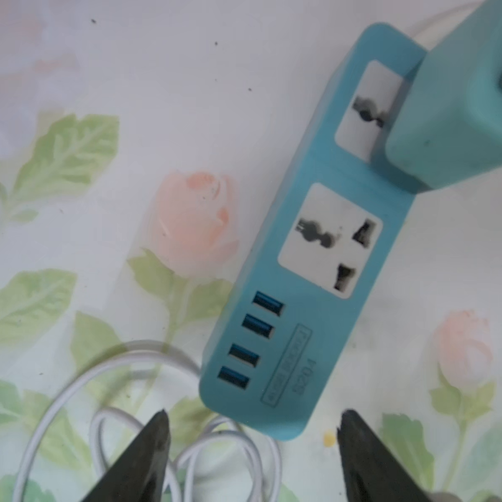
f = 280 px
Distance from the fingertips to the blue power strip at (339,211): 79mm.
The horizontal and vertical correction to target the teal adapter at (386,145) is 45mm right and 78mm up.
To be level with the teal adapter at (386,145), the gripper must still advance 43mm.
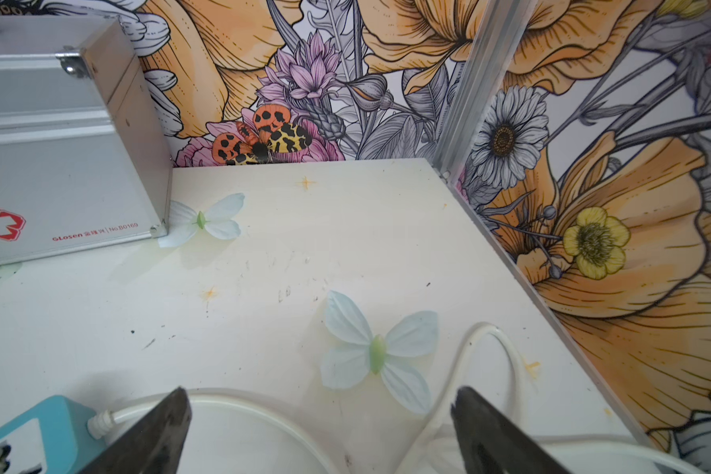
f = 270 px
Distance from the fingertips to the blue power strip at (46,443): 173mm.
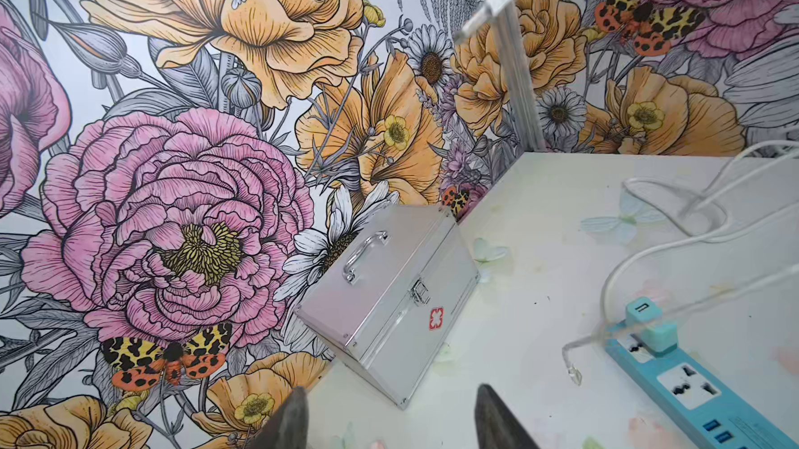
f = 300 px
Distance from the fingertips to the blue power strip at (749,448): 358mm.
